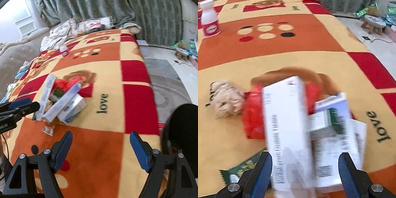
Which one is less deep in the scene, the crumpled tissue seen at (227, 101) or the pink-labelled bottle seen at (210, 20)?
the crumpled tissue
Can you measure the red plastic bag seen at (253, 116) to the pink-labelled bottle seen at (210, 20), in millimeters? A rough figure will do.
351mm
In three-dimensional space, how far apart are the crumpled tissue seen at (227, 101) and the long white box seen at (287, 135), in millimeters? A rough figure will do.
107mm
What's the camera depth reading for the spot at pixel (224, 154), in millimeters? A rough figure will do.
190mm
